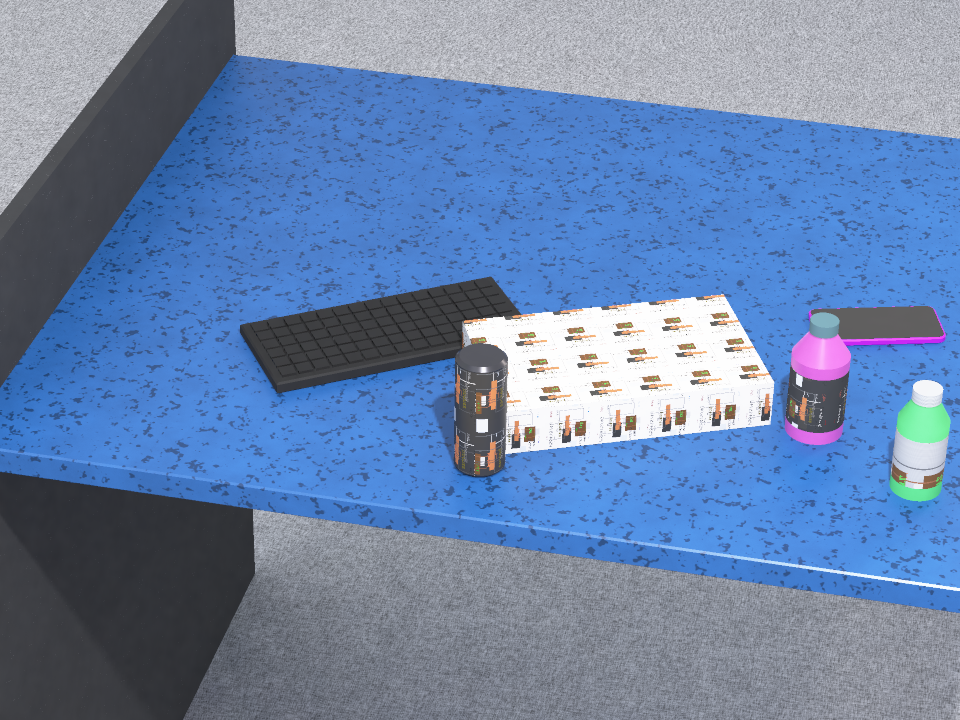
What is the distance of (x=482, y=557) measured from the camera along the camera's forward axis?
399.5cm

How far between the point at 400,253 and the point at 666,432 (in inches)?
18.57

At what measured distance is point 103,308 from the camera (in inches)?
114.93

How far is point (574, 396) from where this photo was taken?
105.68 inches

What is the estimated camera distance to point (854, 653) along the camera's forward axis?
150.13 inches

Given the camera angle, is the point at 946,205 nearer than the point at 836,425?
No

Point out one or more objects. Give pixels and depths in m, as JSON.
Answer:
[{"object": "can", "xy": [480, 410], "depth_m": 2.604}, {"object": "phone", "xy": [887, 325], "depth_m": 2.901}]

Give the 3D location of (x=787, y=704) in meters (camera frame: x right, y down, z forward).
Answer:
(0.440, 0.493, 3.713)

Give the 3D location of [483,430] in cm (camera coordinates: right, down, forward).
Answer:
(0.4, 7.1, 261.7)

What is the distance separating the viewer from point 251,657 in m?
3.782

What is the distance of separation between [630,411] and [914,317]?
412 millimetres

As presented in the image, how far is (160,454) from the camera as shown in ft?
8.787

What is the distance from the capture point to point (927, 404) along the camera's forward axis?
8.470ft

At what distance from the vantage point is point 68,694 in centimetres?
314.4

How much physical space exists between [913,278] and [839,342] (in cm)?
36.6

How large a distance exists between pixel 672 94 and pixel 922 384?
280.5 cm

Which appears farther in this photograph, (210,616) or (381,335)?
(210,616)

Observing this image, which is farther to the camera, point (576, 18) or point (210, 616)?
point (576, 18)
